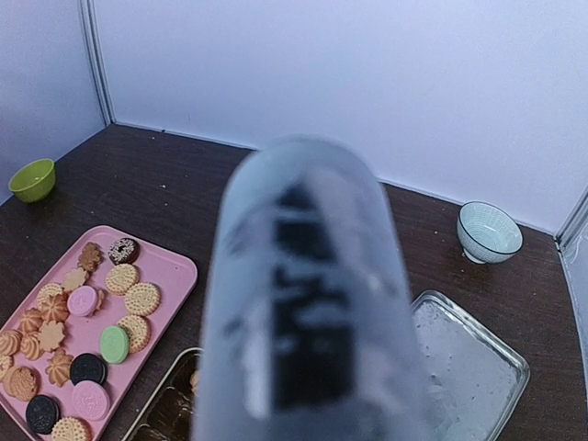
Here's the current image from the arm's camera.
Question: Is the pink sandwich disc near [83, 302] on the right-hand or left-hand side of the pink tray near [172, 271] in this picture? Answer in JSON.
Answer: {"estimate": "left"}

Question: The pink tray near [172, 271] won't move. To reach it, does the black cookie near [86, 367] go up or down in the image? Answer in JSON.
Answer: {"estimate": "up"}

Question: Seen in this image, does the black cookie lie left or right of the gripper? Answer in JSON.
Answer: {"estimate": "left"}

